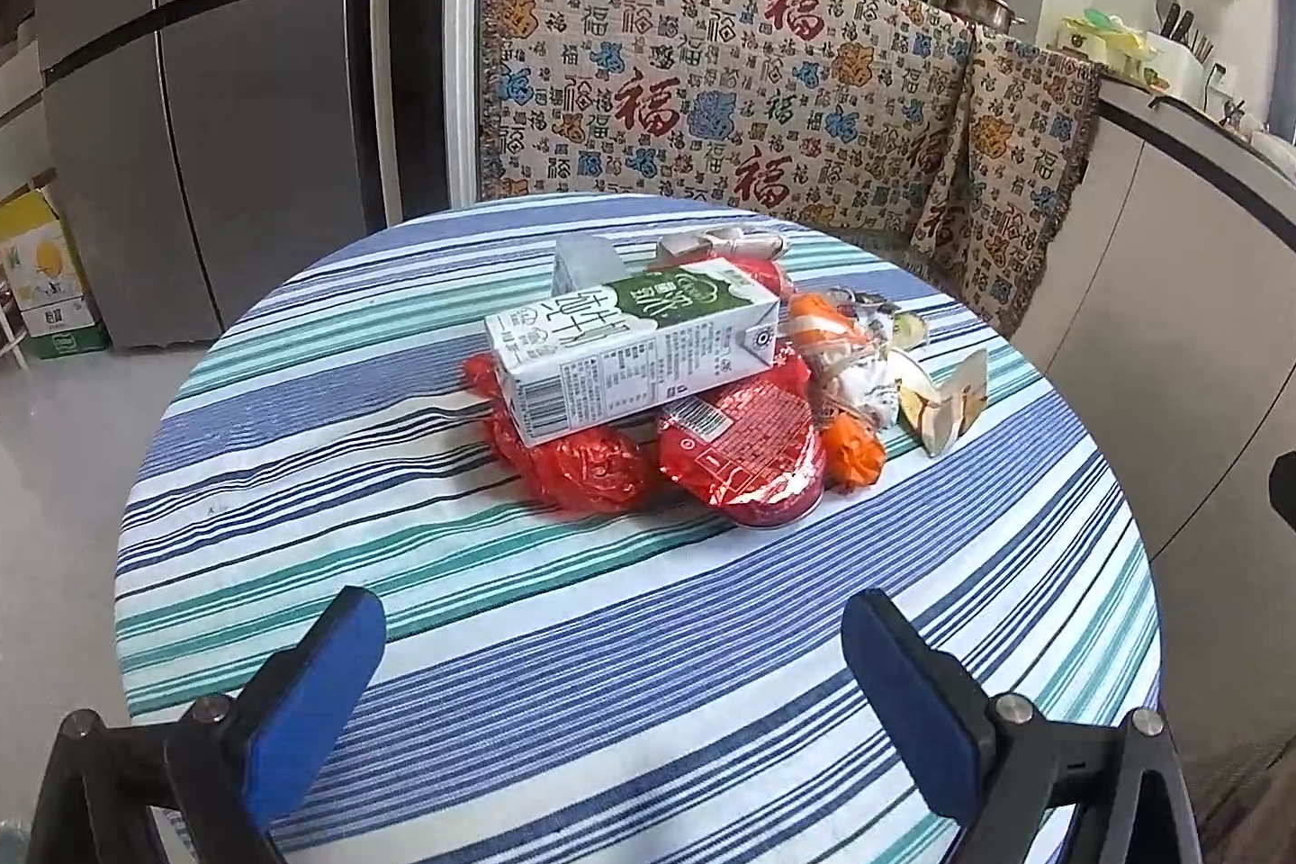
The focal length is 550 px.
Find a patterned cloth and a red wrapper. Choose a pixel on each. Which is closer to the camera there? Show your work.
Patterned cloth: pixel (768, 82), depth ≈ 82.2 cm
Red wrapper: pixel (743, 447), depth ≈ 22.9 cm
Comparison: 22.9 < 82.2
Answer: red wrapper
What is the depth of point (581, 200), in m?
0.528
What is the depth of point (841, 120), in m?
0.873
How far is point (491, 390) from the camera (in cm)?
29.0
